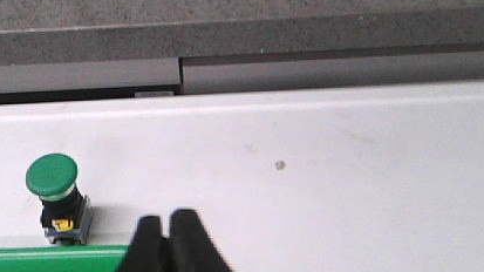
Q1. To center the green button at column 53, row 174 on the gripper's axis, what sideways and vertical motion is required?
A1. The gripper should go 8.2 centimeters to the left and 12.5 centimeters down.

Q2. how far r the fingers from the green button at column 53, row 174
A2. Close to 31.0 centimeters.

